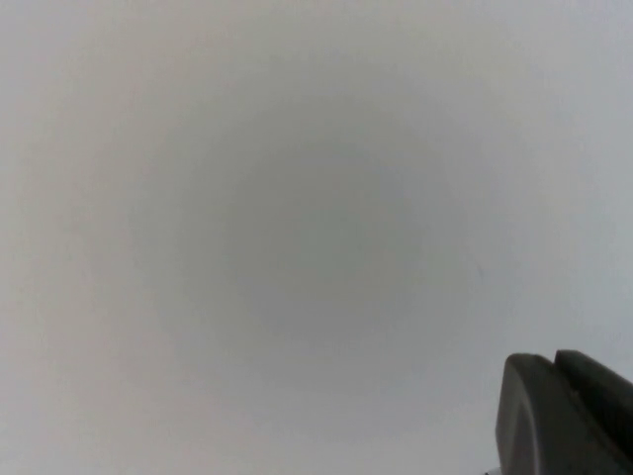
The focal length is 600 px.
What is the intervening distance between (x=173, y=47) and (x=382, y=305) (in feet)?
0.977

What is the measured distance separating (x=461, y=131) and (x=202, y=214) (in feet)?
0.804

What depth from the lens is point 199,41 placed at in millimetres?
494

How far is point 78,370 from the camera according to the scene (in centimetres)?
55.8

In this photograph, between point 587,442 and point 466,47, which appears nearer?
point 587,442

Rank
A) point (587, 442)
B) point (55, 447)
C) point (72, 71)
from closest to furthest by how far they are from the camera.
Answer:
point (587, 442) < point (72, 71) < point (55, 447)

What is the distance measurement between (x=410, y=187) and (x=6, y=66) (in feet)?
1.153

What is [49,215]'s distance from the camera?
1.691 ft

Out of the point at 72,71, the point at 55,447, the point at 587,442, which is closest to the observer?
the point at 587,442

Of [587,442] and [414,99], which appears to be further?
[414,99]

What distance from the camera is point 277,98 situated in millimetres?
514

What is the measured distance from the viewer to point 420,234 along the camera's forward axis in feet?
1.863

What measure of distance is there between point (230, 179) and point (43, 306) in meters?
0.201

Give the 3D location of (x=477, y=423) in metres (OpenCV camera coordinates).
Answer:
(0.168, 0.189, 0.637)

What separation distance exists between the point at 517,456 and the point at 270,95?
1.468ft

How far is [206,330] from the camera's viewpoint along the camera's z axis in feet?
1.854

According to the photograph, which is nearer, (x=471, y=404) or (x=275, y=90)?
(x=275, y=90)

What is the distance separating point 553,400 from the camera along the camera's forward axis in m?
0.092

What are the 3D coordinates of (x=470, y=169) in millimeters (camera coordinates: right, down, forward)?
(141, -69, 558)

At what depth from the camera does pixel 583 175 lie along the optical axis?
22.57 inches

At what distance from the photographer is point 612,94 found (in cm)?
55.3

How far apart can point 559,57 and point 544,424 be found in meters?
0.522

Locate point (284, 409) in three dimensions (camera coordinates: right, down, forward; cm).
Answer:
(-3.3, 16.5, 60.2)
